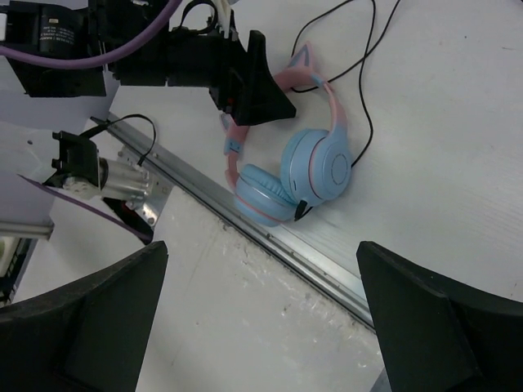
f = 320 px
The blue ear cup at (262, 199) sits 21.2 centimeters from the gripper's fingertips.
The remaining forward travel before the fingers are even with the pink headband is 30.9 centimeters.
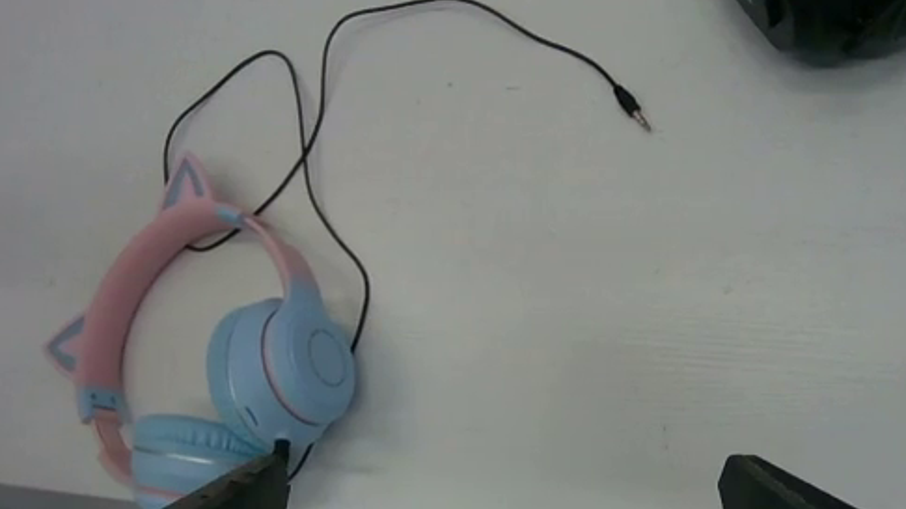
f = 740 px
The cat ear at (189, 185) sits 40.2 centimeters from the gripper's fingertips.
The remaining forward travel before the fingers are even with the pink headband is 24.0 centimeters.
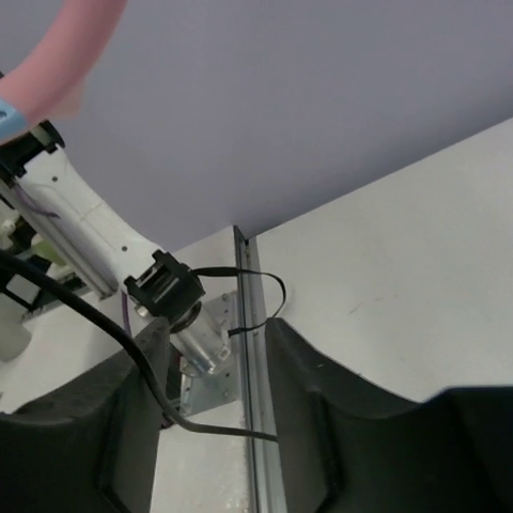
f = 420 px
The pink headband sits 13.6 centimeters from the gripper's fingertips.
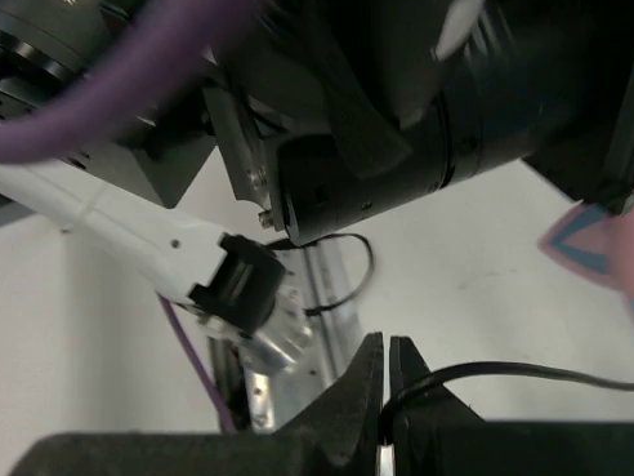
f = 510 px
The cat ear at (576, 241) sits 13.7 centimeters from the gripper's fingertips.
